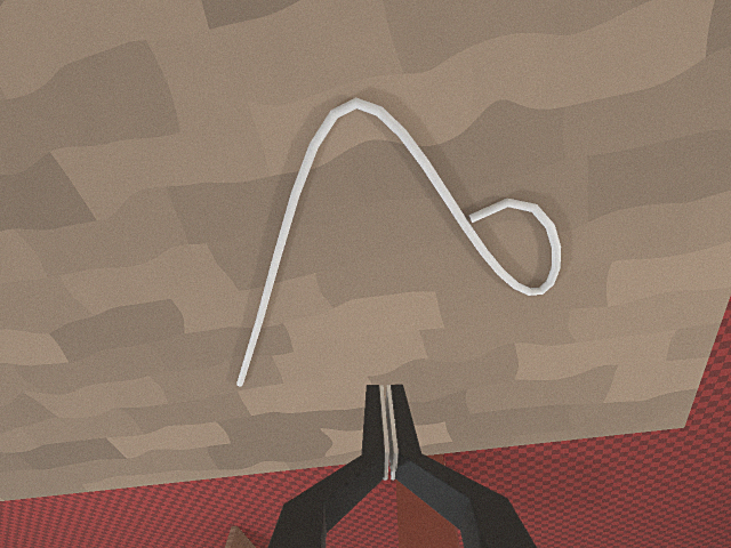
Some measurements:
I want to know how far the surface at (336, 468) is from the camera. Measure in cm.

162.8

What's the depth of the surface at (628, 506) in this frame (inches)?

67.6

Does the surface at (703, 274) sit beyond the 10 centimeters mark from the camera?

Yes.

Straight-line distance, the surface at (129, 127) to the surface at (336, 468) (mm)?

1756

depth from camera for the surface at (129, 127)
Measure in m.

0.152

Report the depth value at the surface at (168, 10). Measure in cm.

13.0

